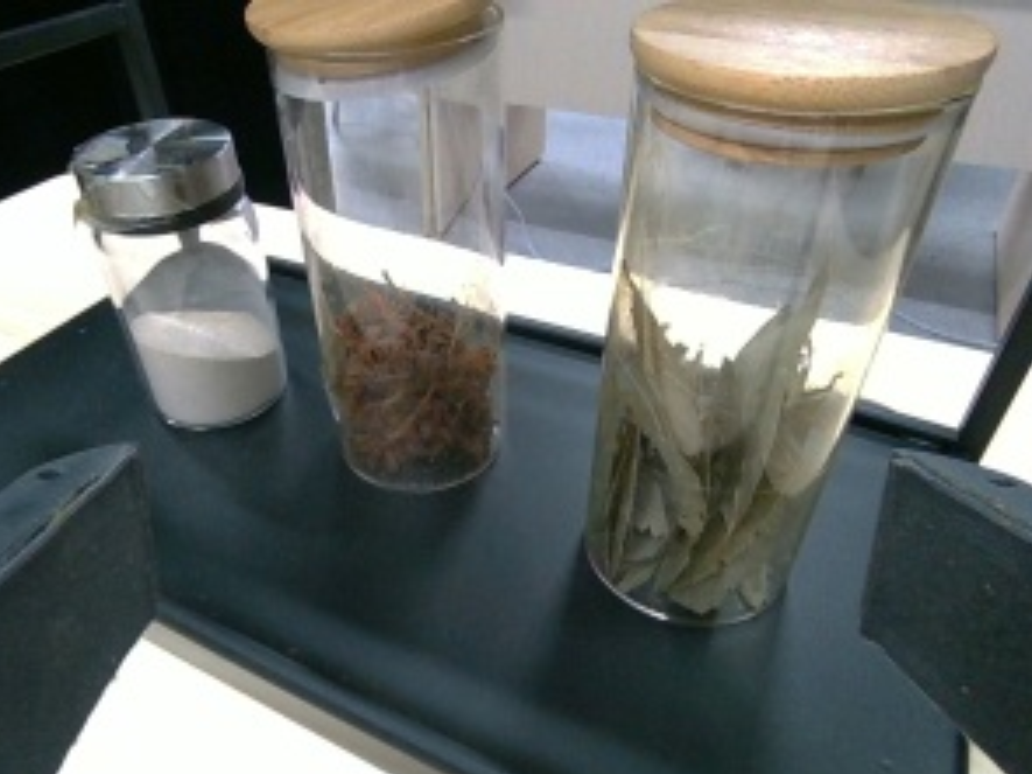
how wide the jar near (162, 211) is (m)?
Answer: 0.058 m
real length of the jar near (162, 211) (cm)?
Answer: 11.3 cm
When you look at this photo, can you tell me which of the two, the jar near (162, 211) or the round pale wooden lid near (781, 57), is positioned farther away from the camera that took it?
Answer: The jar
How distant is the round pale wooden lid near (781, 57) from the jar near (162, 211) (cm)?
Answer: 19.0 cm
